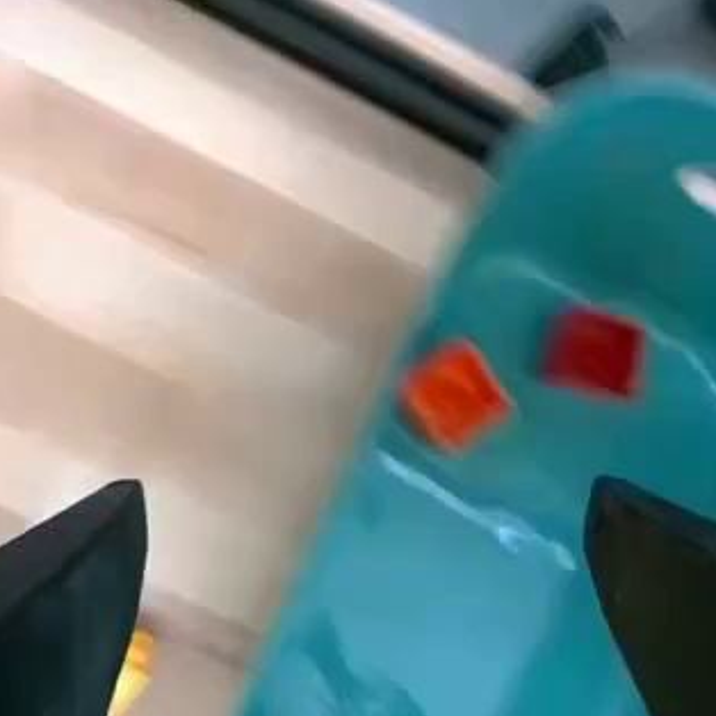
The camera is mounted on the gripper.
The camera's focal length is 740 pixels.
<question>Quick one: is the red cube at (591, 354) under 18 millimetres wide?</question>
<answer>no</answer>
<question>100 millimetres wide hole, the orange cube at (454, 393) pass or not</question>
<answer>yes</answer>
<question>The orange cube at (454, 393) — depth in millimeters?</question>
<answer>293 millimetres</answer>
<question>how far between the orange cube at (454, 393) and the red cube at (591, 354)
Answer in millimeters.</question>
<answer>58 millimetres</answer>
